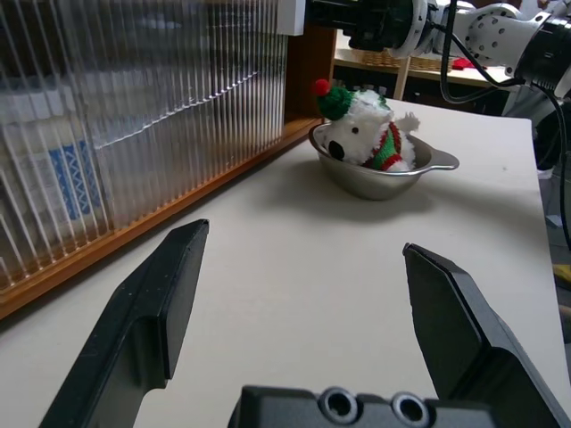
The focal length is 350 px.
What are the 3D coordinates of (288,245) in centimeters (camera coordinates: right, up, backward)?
(0.3, -2.4, -28.1)

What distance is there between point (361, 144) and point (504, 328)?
280 mm

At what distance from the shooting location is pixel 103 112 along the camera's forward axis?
0.211m

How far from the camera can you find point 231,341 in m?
0.202

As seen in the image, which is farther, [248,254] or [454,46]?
[454,46]

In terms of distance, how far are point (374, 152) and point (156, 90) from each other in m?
0.205

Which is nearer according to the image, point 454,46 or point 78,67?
point 78,67

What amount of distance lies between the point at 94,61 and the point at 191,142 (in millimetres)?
96

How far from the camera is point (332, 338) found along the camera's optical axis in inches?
8.19

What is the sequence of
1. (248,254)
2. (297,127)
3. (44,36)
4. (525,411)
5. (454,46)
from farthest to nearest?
(297,127)
(454,46)
(248,254)
(44,36)
(525,411)

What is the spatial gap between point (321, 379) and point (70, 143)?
7.55 inches

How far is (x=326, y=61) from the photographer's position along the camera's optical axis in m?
0.448

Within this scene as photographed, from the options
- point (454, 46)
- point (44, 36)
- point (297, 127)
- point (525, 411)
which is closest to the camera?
point (525, 411)

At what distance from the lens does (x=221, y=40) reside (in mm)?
278

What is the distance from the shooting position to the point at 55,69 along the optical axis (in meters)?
0.182

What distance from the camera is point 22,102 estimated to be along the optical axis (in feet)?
0.570

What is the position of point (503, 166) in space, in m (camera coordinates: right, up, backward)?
(0.284, 0.064, -0.452)

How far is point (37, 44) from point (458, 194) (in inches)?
14.72

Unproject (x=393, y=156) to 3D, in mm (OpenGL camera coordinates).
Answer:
(108, 59, -350)

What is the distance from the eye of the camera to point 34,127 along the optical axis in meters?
0.181

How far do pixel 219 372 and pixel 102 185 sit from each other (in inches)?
5.43

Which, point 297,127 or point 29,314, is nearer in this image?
point 29,314

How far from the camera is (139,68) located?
0.223 meters
